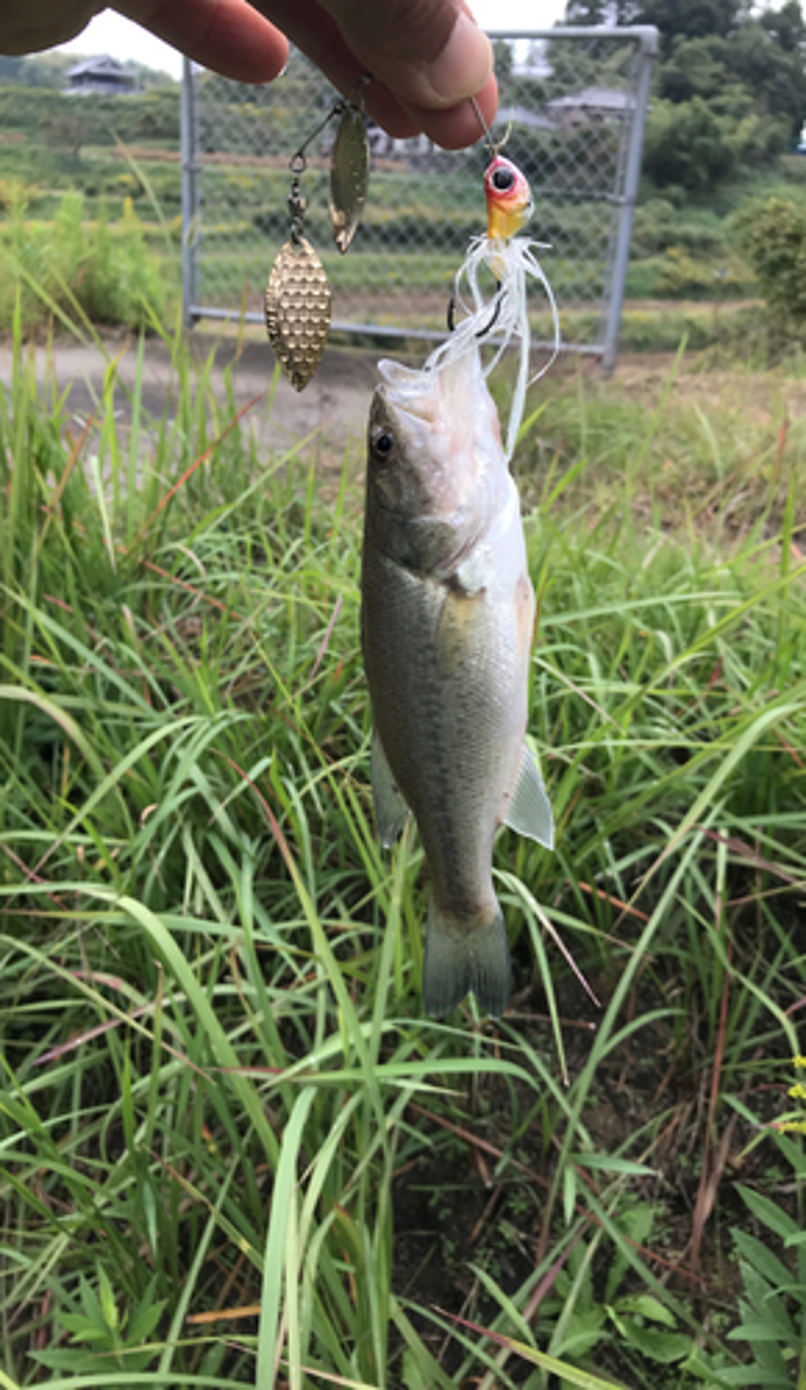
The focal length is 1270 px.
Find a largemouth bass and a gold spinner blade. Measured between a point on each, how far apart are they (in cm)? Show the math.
Largemouth bass: pixel (451, 663), depth ≈ 29.9 cm
Gold spinner blade: pixel (298, 312), depth ≈ 32.6 cm
Difference across the image ≈ 9.8 cm
Depth difference = 32.6 − 29.9 = 2.7 cm
Total distance = √(difference across the image² + depth difference²) = √(9.8² + 2.7²) = 10.2 cm
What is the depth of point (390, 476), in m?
0.306
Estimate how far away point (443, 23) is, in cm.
32.3
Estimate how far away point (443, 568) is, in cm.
29.9
